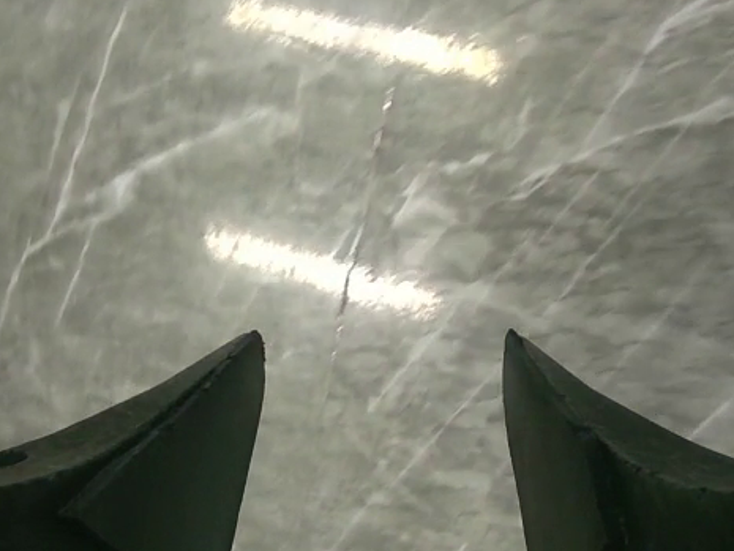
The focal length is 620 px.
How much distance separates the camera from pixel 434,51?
0.230 m.
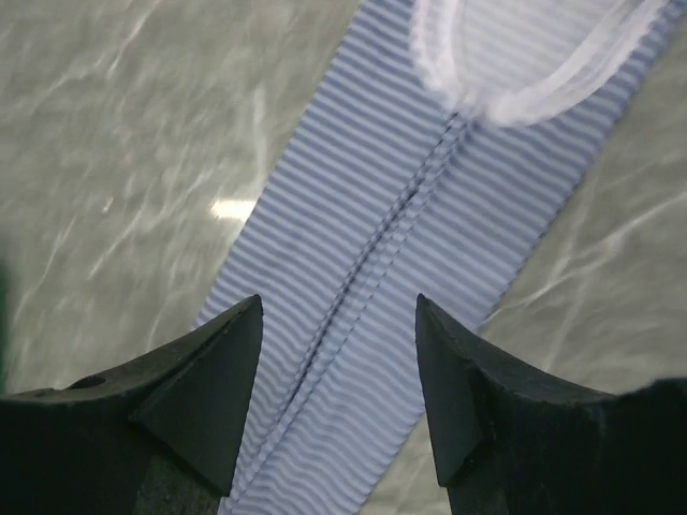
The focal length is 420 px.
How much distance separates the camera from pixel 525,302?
0.304 m.
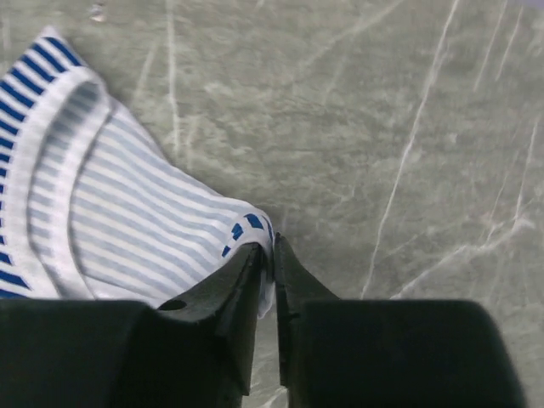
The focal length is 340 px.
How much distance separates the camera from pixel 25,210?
0.199 m.
